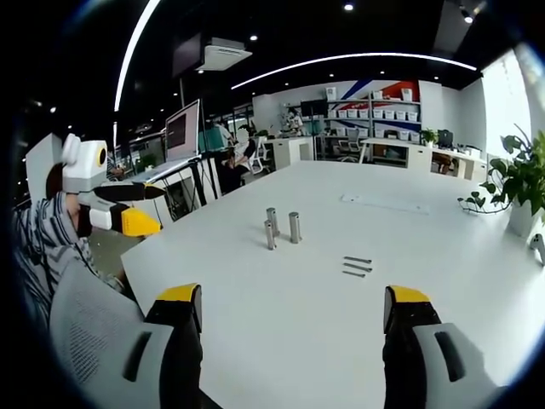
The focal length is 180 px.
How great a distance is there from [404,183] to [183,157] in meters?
0.974

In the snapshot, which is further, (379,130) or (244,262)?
(379,130)

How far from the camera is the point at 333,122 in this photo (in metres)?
4.922

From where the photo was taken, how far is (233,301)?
0.247 meters

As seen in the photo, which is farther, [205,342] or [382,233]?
[382,233]

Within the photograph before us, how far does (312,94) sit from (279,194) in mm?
5758

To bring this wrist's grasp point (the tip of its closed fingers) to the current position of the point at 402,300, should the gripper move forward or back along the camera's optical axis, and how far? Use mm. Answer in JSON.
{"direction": "back", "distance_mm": 22}

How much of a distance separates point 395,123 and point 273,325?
5.305 m

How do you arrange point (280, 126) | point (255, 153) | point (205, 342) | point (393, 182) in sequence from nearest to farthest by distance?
point (205, 342)
point (393, 182)
point (255, 153)
point (280, 126)

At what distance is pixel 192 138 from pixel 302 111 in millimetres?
3755

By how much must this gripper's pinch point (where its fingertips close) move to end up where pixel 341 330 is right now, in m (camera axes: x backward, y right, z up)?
(-0.059, 0.071, -0.094)

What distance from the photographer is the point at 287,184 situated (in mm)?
748

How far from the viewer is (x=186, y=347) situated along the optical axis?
7.3 cm

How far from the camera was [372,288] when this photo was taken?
0.778 ft

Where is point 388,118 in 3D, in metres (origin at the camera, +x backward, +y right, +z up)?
(-3.775, 2.804, 2.422)

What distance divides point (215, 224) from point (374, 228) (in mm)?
417

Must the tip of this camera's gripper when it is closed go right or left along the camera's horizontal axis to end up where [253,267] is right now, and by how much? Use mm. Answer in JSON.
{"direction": "left", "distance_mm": 59}

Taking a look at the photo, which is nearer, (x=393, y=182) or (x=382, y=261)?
(x=382, y=261)

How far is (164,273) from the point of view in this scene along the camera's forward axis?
0.303 meters

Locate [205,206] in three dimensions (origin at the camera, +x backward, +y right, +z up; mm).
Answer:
(-623, -287, 8)

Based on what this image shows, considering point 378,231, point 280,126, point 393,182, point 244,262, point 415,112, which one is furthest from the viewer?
point 280,126

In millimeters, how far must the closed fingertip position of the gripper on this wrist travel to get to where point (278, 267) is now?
192

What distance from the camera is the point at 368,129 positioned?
4.260 m

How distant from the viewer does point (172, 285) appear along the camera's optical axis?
0.274 meters

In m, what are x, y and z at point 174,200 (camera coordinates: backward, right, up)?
(-2.368, -1.635, 0.123)

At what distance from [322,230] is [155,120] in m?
5.748

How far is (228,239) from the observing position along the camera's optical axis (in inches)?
16.30
